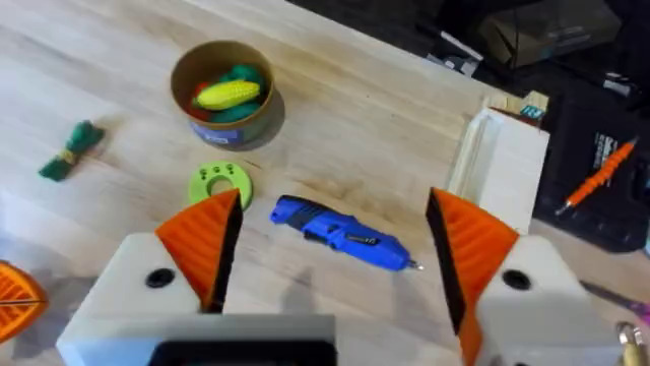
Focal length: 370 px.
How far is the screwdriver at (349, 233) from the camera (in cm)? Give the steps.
True size ≈ 4.8 cm
Edge pixels: (343, 251), (355, 219)
Size in pixels = √((355 − 343)² + (251 − 219)²) = 34 px
Distance from the camera = focal length × true size / size in pixels = 370 × 4.8 / 34 = 52.2 cm
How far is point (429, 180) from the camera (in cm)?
60.1
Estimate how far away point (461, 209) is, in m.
0.17
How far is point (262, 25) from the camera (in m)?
0.67
